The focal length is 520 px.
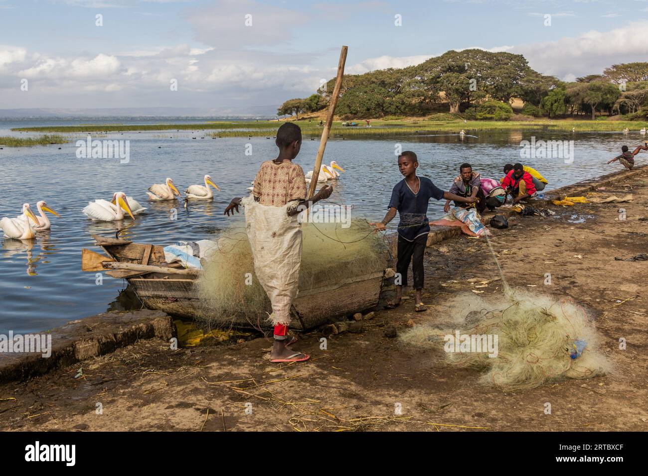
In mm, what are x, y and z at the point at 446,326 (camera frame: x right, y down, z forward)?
(1374, 990, 5855)

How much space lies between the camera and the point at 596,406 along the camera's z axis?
13.2 ft

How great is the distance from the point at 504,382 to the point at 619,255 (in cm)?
538

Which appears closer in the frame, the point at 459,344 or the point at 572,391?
the point at 572,391

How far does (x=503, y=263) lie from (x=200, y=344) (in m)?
4.89

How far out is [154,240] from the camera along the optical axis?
43.6 feet

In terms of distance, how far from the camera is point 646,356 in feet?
15.9

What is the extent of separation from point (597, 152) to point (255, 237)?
33.9m

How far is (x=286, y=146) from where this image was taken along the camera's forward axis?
4.91 meters

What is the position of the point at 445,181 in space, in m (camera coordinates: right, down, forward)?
(5.23, -2.43, 22.47)

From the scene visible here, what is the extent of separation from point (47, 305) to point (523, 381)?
7.45 metres

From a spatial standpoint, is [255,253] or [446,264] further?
[446,264]

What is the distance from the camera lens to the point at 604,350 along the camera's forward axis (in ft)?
16.4

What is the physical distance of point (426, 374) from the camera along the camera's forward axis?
469 cm

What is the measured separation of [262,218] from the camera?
4.86 metres

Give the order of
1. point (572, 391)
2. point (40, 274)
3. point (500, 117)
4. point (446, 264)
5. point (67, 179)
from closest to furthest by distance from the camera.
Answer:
1. point (572, 391)
2. point (446, 264)
3. point (40, 274)
4. point (67, 179)
5. point (500, 117)

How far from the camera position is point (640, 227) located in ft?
34.7

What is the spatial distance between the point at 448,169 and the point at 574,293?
20733mm

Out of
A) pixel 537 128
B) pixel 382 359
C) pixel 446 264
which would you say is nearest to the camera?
pixel 382 359

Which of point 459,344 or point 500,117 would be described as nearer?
point 459,344

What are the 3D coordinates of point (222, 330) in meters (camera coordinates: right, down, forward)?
(-1.29, 1.18, 6.67)

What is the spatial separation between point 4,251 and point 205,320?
8.19 metres

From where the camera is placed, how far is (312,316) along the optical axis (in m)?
5.94
